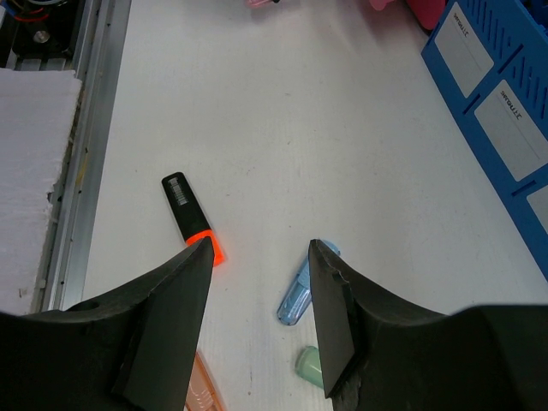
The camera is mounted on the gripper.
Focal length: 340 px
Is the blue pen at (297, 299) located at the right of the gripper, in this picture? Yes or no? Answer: Yes
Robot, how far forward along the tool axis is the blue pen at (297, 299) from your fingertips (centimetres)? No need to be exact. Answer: 5 cm
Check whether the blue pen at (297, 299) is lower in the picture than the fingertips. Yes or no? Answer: Yes
